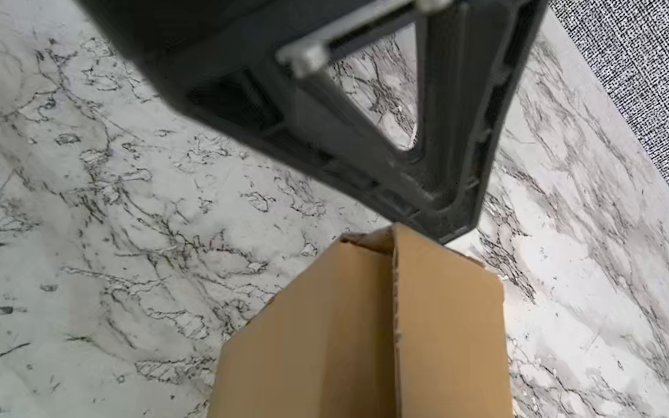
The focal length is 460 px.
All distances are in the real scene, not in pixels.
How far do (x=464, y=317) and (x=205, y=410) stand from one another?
0.16 metres

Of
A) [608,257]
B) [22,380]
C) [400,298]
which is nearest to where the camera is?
[400,298]

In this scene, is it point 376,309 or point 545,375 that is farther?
point 545,375

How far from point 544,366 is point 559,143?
0.22 m

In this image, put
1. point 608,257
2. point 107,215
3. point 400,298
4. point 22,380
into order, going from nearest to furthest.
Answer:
point 400,298 < point 22,380 < point 107,215 < point 608,257

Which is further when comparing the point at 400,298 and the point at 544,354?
the point at 544,354

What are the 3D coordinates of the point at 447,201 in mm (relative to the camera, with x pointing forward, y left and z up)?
(114, -29, 2)

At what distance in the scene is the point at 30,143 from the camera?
9.95 inches

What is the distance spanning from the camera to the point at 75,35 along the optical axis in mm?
282

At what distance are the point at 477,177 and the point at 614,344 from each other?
1.177 ft

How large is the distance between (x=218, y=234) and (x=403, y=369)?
0.19 metres

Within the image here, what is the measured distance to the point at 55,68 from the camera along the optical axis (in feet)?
0.89

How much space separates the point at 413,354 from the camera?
99mm

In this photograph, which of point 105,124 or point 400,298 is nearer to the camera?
point 400,298

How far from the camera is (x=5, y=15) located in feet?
0.89

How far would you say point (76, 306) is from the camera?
0.23 m

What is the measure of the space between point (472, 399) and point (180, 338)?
17.4cm

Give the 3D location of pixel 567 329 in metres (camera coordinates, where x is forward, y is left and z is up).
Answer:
(0.348, -0.197, -0.096)

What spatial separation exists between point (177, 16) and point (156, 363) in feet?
0.66

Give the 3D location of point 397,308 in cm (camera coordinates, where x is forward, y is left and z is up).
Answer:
(10.3, -1.5, -2.1)

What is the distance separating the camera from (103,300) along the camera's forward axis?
23.7cm

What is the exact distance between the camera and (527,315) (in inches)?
13.23

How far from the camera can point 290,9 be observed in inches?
2.54
